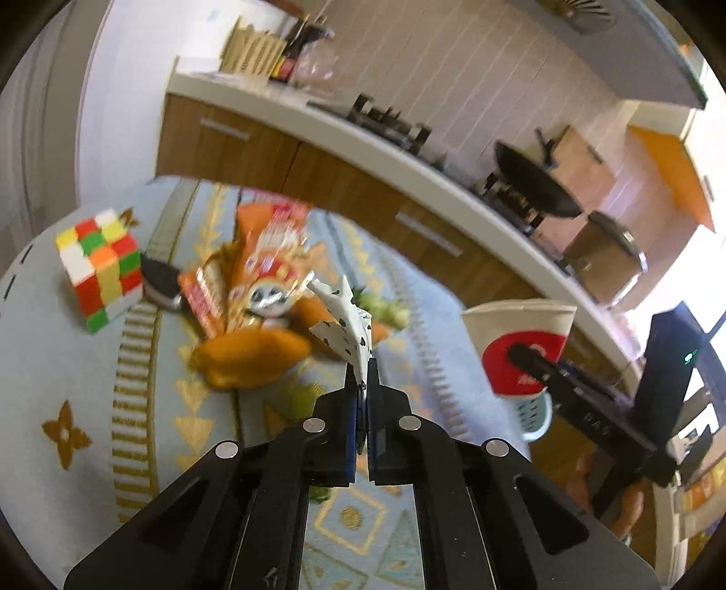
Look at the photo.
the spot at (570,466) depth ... 600 millimetres
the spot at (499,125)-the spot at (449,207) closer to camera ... the spot at (449,207)
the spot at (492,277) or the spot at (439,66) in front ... the spot at (492,277)
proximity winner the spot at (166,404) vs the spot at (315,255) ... the spot at (166,404)
